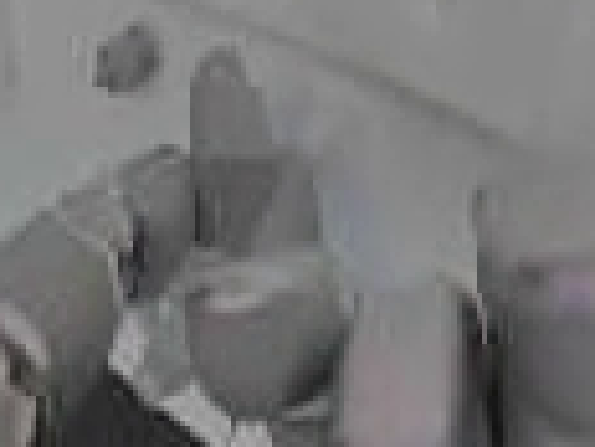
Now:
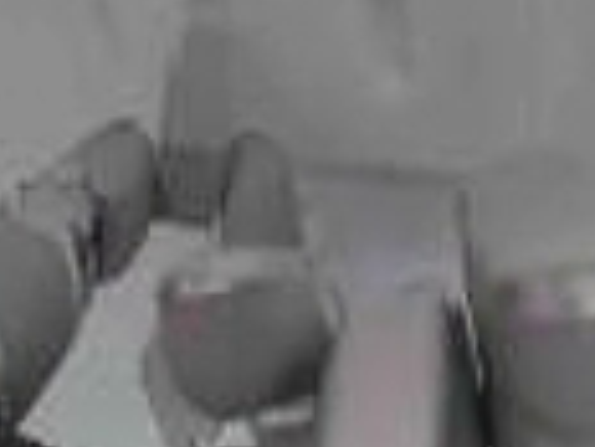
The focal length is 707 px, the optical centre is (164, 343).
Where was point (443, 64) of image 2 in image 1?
[477, 7]
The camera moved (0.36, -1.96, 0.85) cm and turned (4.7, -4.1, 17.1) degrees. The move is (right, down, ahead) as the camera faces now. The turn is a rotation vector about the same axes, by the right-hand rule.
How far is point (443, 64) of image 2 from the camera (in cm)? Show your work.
Match in image 1: (477, 7)
Lens distortion: too large to triangulate
Depth ≈ 11.7 cm
